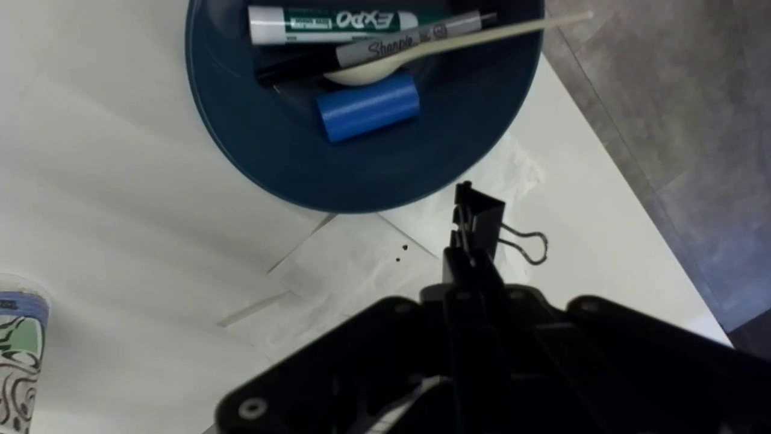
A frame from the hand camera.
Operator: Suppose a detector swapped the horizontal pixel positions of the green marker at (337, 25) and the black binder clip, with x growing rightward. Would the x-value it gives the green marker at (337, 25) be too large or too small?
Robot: too large
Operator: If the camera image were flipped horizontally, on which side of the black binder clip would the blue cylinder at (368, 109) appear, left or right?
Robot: right
